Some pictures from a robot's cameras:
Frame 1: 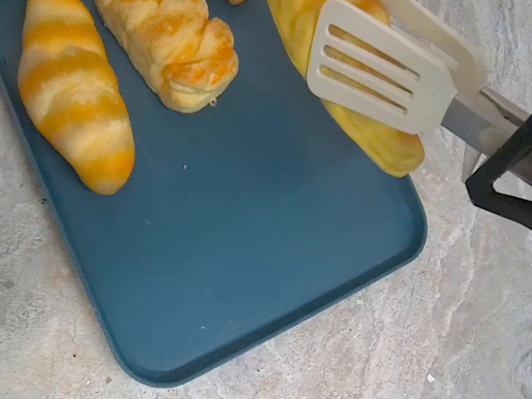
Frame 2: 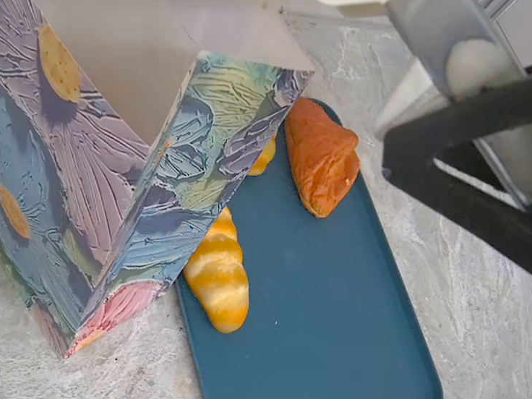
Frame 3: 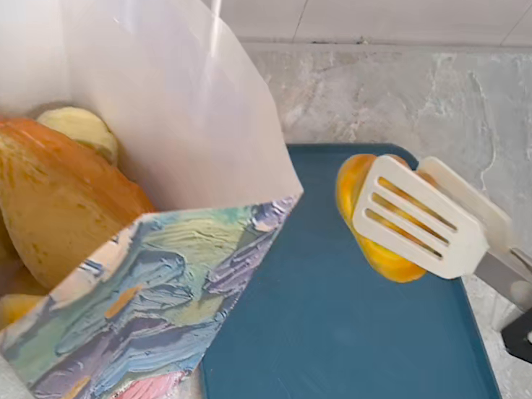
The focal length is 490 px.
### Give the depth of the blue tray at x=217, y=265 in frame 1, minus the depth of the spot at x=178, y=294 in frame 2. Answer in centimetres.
-10.9 centimetres.

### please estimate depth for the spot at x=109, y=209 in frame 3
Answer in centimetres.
27.1 centimetres.

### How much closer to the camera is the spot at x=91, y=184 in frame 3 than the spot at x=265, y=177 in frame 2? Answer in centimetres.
28.8 centimetres.

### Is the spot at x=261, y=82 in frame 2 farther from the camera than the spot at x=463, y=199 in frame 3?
No.

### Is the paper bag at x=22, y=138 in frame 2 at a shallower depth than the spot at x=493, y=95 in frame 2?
No.

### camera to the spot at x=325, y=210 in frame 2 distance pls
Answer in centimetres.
55.2 centimetres.

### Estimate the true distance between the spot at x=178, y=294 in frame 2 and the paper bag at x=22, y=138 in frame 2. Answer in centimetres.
23.7 centimetres.

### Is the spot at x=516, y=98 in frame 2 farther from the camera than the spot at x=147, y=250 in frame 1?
No.

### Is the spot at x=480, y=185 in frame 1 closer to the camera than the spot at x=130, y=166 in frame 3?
Yes.

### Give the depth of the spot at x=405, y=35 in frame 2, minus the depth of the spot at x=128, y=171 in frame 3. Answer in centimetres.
-19.0 centimetres.

